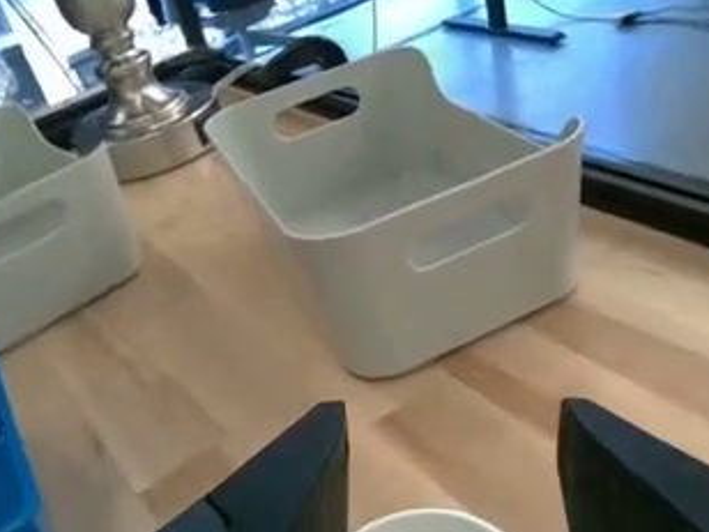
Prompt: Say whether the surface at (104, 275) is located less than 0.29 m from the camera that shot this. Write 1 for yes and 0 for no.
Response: 0

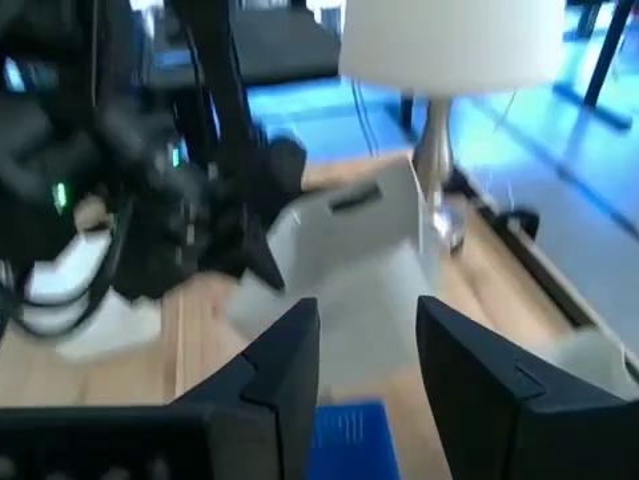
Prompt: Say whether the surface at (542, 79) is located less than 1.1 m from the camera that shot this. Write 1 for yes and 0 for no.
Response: 1

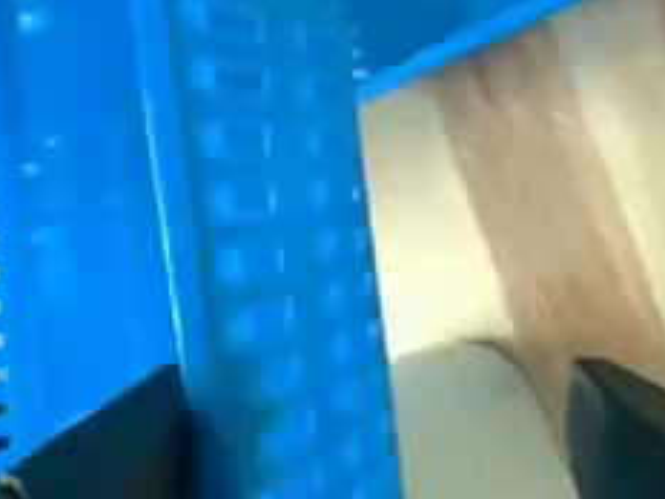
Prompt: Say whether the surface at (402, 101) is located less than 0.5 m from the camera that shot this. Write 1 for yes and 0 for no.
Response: 1

